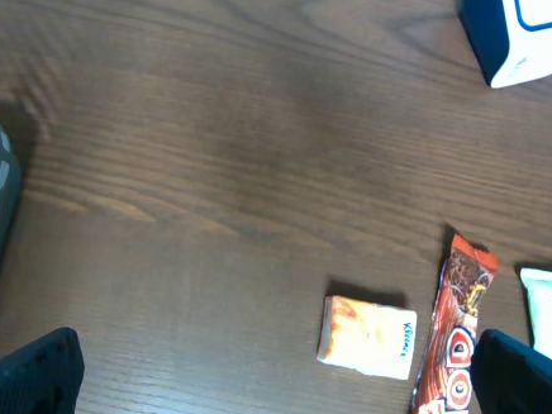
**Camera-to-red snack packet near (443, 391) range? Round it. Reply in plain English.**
It's about 13 inches away.

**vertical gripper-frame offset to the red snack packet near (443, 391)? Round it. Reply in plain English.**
A correction of 8 inches down.

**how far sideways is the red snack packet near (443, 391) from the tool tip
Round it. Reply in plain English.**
For the red snack packet near (443, 391): 5 inches right.

